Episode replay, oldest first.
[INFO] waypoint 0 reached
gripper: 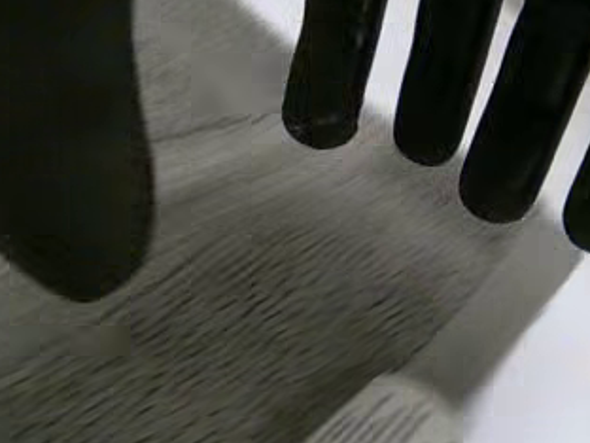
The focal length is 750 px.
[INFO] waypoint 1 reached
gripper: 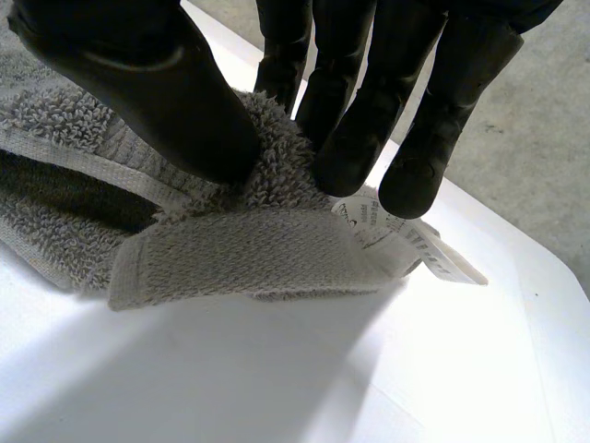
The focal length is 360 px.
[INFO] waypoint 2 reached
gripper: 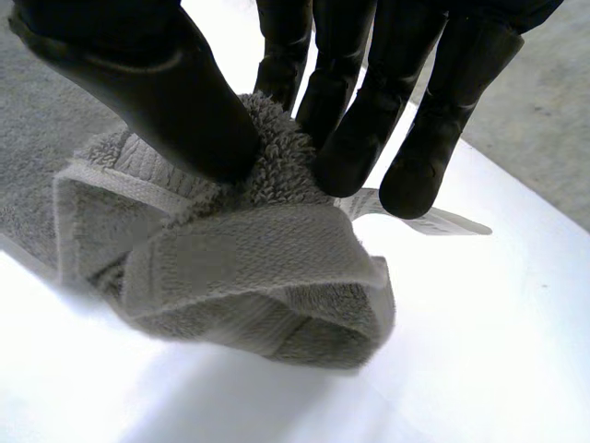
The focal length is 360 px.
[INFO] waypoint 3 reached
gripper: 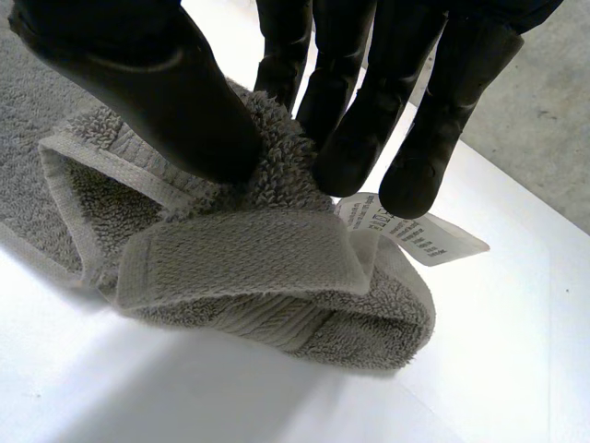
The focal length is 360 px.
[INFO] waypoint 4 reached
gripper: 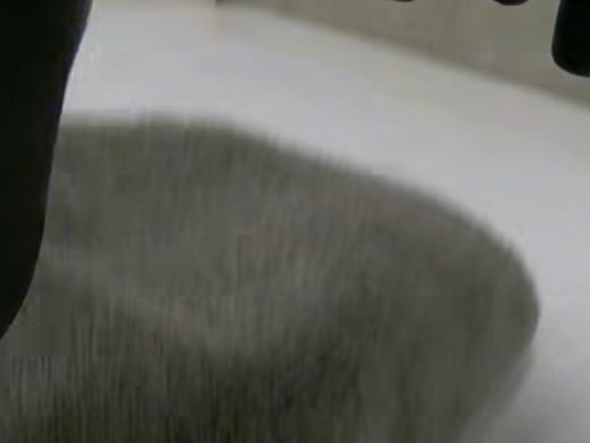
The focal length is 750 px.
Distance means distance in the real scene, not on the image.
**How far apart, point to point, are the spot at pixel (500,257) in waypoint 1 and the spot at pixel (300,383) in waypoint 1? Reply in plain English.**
A string stretched from the spot at pixel (500,257) in waypoint 1 to the spot at pixel (300,383) in waypoint 1 would measure 36.2 cm.

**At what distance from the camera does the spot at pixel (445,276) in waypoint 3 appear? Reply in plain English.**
The depth of the spot at pixel (445,276) in waypoint 3 is 31.4 cm.

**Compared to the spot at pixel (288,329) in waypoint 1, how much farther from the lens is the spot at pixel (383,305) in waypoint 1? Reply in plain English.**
The additional distance from the camera to the spot at pixel (383,305) in waypoint 1, beyond the spot at pixel (288,329) in waypoint 1, is 5.3 cm.

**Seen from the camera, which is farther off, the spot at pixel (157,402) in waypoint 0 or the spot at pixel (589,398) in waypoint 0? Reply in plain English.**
From the camera's viewpoint, the farther of the spot at pixel (157,402) in waypoint 0 and the spot at pixel (589,398) in waypoint 0 is the spot at pixel (589,398) in waypoint 0.

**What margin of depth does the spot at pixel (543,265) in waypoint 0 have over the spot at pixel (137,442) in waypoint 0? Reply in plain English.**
The offset in depth of the spot at pixel (543,265) in waypoint 0 relative to the spot at pixel (137,442) in waypoint 0 is 13.3 cm.

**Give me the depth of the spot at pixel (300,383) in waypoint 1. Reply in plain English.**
From the lens, the spot at pixel (300,383) in waypoint 1 is about 15.0 cm away.

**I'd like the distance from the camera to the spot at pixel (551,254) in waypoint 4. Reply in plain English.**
The spot at pixel (551,254) in waypoint 4 has a depth from the camera of 36.6 cm.

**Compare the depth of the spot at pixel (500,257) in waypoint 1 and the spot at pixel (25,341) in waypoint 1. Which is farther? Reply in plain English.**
Comparing the spot at pixel (25,341) in waypoint 1 and the spot at pixel (500,257) in waypoint 1, the more distant object is the spot at pixel (500,257) in waypoint 1.

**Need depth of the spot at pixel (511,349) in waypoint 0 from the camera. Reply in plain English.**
The image puts the spot at pixel (511,349) in waypoint 0 at a depth of 22.9 cm.

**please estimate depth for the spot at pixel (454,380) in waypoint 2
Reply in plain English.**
The camera sees the spot at pixel (454,380) in waypoint 2 at a depth of 30.1 cm.

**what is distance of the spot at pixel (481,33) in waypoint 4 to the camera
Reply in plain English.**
The spot at pixel (481,33) in waypoint 4 is at a depth of 72.6 cm.

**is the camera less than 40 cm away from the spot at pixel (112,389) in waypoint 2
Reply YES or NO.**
YES.

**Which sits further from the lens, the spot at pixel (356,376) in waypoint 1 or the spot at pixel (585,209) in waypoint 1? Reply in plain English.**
Of the spot at pixel (585,209) in waypoint 1 and the spot at pixel (356,376) in waypoint 1, the one with the larger depth is the spot at pixel (585,209) in waypoint 1.

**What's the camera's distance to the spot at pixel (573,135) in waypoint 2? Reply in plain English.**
Relative to the camera, the spot at pixel (573,135) in waypoint 2 sits at a depth of 57.4 cm.

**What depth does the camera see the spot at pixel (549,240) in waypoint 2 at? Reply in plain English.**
Along the camera's viewing axis, the spot at pixel (549,240) in waypoint 2 is 53.9 cm out.

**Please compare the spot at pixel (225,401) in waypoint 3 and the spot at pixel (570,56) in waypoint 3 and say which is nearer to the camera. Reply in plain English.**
Between the spot at pixel (225,401) in waypoint 3 and the spot at pixel (570,56) in waypoint 3, the one closer to the camera is the spot at pixel (225,401) in waypoint 3.

